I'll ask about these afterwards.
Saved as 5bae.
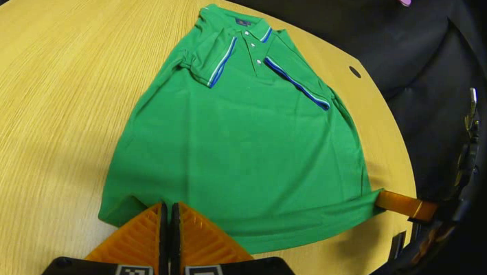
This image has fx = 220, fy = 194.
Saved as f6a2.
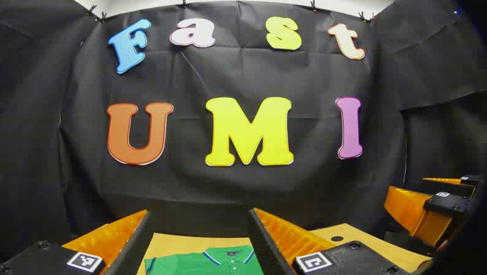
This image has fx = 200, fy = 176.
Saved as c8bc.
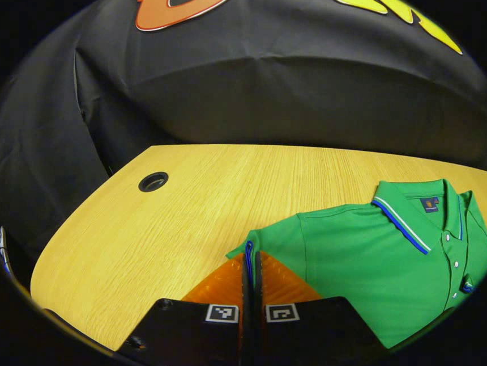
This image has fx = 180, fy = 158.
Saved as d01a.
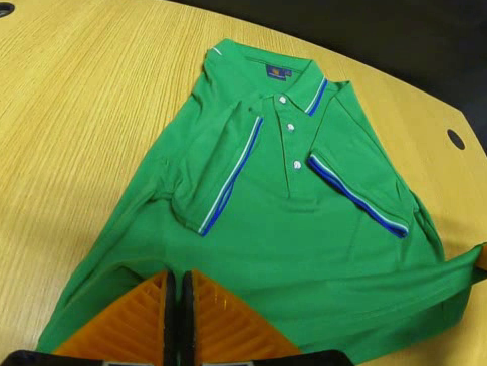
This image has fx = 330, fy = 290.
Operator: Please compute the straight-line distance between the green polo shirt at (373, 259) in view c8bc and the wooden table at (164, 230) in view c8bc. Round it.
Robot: Going straight from the green polo shirt at (373, 259) in view c8bc to the wooden table at (164, 230) in view c8bc covers 21 centimeters.
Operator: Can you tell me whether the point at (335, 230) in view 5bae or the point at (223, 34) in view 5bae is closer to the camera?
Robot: Comparing how far the point at (335, 230) in view 5bae and the point at (223, 34) in view 5bae are from the camera, the nearer is the point at (335, 230) in view 5bae.
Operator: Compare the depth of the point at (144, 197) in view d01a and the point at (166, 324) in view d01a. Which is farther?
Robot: Between the point at (144, 197) in view d01a and the point at (166, 324) in view d01a, the one lying at greater depth is the point at (144, 197) in view d01a.
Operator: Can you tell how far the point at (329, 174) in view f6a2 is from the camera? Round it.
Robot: From the lens, the point at (329, 174) in view f6a2 is about 77 centimeters away.
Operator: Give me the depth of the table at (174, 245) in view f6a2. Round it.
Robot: From where the picture was taken, the table at (174, 245) in view f6a2 is about 58 centimeters away.
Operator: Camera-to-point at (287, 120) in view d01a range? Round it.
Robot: From the lens, the point at (287, 120) in view d01a is about 35 centimeters away.
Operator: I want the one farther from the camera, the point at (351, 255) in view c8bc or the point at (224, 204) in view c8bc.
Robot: Comparing the point at (351, 255) in view c8bc with the point at (224, 204) in view c8bc, the object at greater depth is the point at (224, 204) in view c8bc.
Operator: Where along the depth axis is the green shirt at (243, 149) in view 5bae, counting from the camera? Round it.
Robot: Along the camera's viewing axis, the green shirt at (243, 149) in view 5bae is 25 centimeters out.
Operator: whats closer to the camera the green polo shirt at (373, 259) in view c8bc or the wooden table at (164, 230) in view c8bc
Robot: Between the green polo shirt at (373, 259) in view c8bc and the wooden table at (164, 230) in view c8bc, the one that comes first in depth is the green polo shirt.
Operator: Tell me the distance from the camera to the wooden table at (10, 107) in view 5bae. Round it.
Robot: The estimated depth of the wooden table at (10, 107) in view 5bae from the camera is 13 centimeters.
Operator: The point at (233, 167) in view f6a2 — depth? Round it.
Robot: The range from the camera to the point at (233, 167) in view f6a2 is 76 centimeters.
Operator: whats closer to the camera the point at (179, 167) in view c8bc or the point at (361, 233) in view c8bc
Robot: Between the point at (179, 167) in view c8bc and the point at (361, 233) in view c8bc, the one more in the foreground is the point at (361, 233) in view c8bc.
